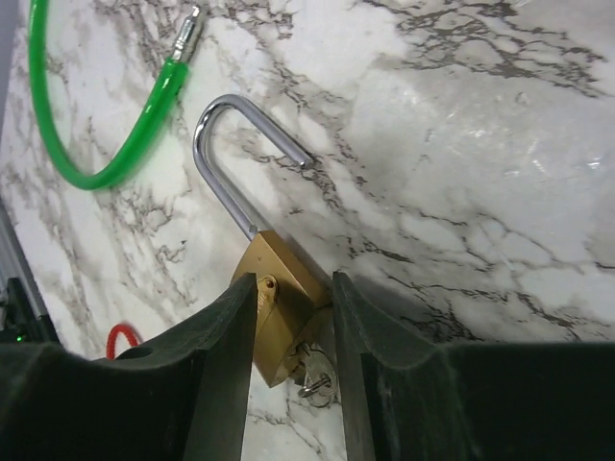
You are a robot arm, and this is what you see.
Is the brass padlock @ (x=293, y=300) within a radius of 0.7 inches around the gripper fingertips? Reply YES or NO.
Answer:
YES
